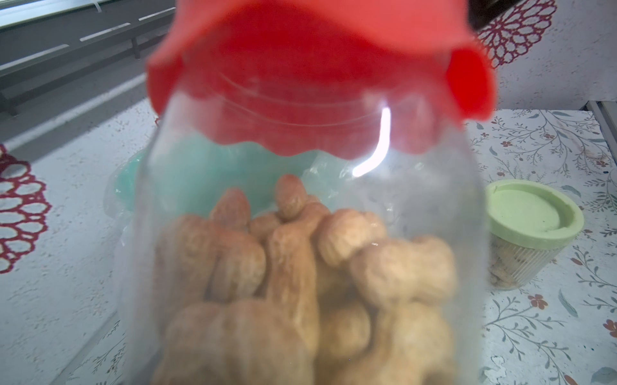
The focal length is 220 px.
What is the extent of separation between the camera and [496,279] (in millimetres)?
268

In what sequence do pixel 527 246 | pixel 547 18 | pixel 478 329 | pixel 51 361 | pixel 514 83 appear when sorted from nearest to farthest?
pixel 527 246 < pixel 478 329 < pixel 51 361 < pixel 547 18 < pixel 514 83

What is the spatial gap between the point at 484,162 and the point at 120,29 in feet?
2.21

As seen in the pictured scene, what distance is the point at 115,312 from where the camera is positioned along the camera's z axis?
426 mm

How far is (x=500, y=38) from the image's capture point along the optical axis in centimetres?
50.0

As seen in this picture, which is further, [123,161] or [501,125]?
[501,125]

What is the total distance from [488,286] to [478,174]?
207 mm

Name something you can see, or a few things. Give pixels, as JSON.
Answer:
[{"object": "jar", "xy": [417, 206]}]

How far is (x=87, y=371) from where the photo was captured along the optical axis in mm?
358

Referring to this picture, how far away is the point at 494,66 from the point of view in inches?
20.97

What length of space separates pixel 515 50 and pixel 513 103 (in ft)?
0.40

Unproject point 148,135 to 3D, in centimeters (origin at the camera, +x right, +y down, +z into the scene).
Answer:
(-28.5, -10.1, 42.5)

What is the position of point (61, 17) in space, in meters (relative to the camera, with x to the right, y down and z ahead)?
(-0.312, -0.220, 0.289)

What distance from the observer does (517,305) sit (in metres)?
0.28

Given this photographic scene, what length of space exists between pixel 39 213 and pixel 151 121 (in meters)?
0.21

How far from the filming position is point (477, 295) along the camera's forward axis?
29.5 centimetres

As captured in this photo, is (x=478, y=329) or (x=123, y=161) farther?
(x=123, y=161)

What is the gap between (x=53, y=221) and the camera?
0.33 m
